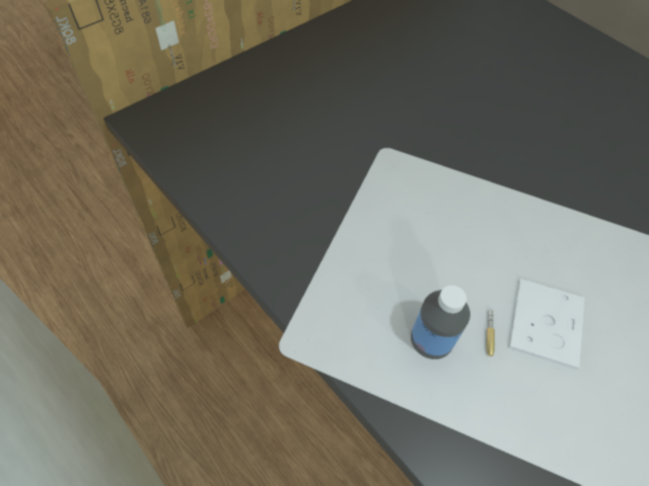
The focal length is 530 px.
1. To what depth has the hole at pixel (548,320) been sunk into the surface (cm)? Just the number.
0.5
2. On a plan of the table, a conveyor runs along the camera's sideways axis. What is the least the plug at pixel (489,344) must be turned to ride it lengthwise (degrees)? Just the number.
80
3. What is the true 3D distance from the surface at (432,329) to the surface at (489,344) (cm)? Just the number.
11.6
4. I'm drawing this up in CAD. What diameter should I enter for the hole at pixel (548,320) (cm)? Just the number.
1.8
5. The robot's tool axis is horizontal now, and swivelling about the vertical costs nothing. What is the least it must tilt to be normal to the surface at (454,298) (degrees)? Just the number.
90
